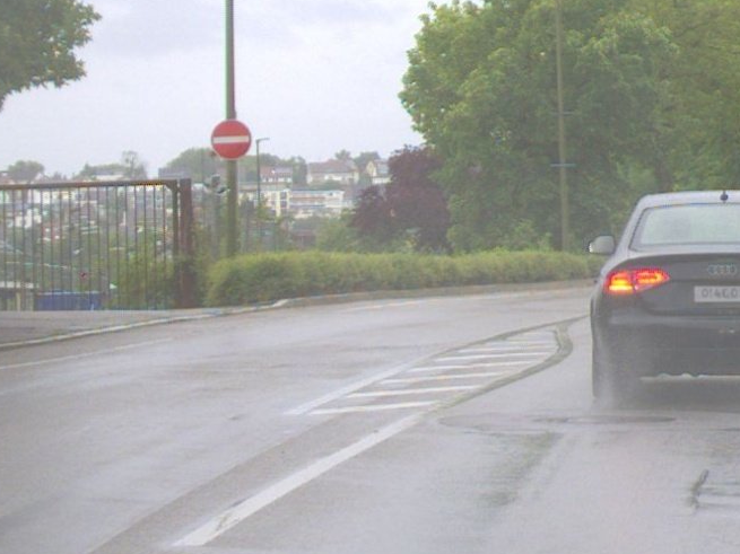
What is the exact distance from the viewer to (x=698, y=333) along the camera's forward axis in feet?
79.8

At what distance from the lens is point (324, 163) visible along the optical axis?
5674cm

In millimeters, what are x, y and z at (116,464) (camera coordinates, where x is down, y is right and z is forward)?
(946, -1288, 19827)

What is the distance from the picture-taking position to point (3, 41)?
35658 millimetres

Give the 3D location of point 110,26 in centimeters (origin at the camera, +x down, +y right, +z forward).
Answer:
(-243, -253, 3793)

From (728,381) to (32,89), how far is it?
41.4 feet

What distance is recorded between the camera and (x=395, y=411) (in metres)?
24.5

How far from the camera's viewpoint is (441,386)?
27.6 metres

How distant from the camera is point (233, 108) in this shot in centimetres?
5642

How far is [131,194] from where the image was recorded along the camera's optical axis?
185 feet

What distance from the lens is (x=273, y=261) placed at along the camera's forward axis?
55684mm

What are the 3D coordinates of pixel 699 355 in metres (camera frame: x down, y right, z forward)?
(0.50, 2.09, 24.44)

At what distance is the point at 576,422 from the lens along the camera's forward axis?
22.6m
